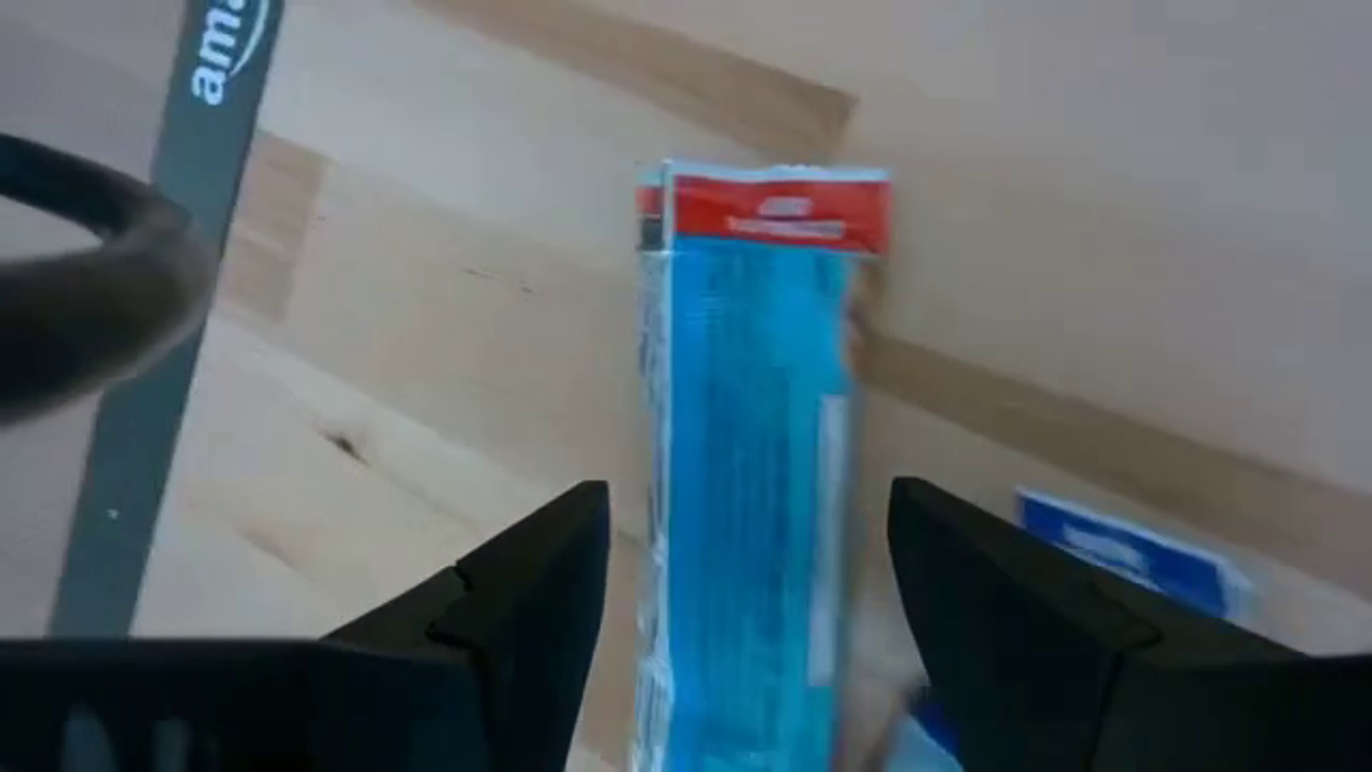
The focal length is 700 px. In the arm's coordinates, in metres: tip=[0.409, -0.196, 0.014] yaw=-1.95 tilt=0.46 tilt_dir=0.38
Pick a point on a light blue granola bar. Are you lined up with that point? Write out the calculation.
Light blue granola bar: at (738, 429)
Where the gripper would land: (755, 514)
Error right in the picture ≈ -0.001 m
Error up in the picture ≈ 0.014 m
Picture right, in the arm's axes = (cos(yaw), sin(yaw)) = (cos(-1.95), sin(-1.95)) = (-0.370, -0.929)
Picture up, in the arm's axes = (-sin(yaw), cos(yaw)) = (0.929, -0.370)
Move = error right × picture right + error up × picture up = -0.001 × (-0.370, -0.929) + 0.014 × (0.929, -0.370) = (0.013, -0.004) m
Goal = tip + move = (0.409, -0.196) + (0.013, -0.004) = (0.422, -0.200) m
Length of the move = √(0.013² + (-0.004)²) = 0.014 m
Lined up (within 0.02 m)? 0.014 < 0.02, so yes
